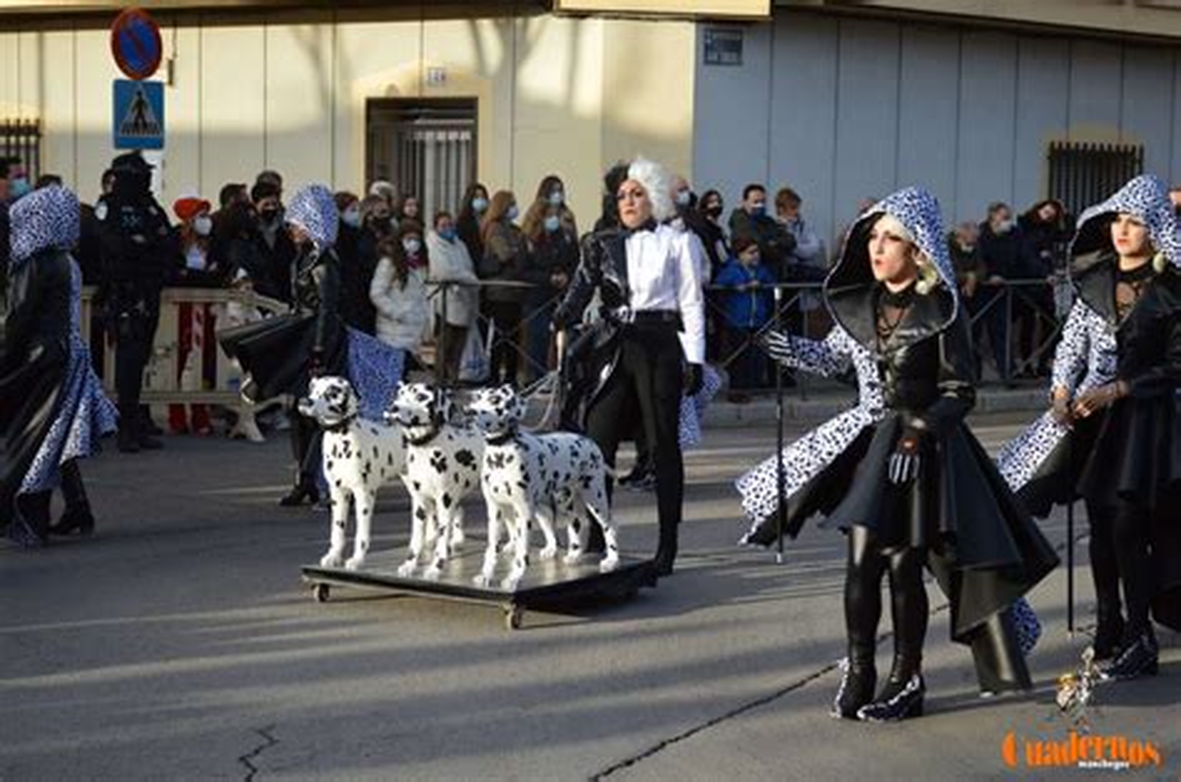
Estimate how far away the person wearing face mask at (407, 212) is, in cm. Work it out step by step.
Edge pixels: (406, 194), (406, 225)
True span ≈ 28.4 cm
Apparent span = 225 - 194 = 31 px
Focal length ≈ 2190 px
Depth = focal length × true span / apparent span = 2190 × 28.4 / 31 = 2006.3 cm
